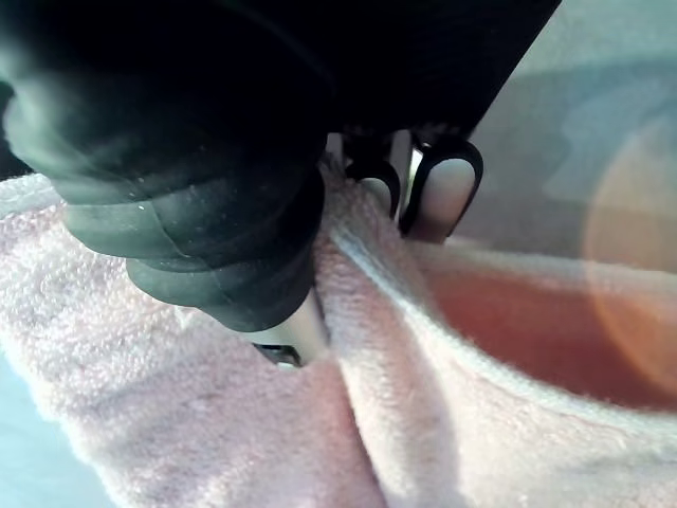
1. Find the depth of the surface at <111, 75>.
41 millimetres
2. How much larger is the depth of the surface at <251, 377> than that of the surface at <212, 189>?
39 millimetres
3. Please determine how far apart the surface at <251, 377> and the surface at <111, 75> are.
73 millimetres
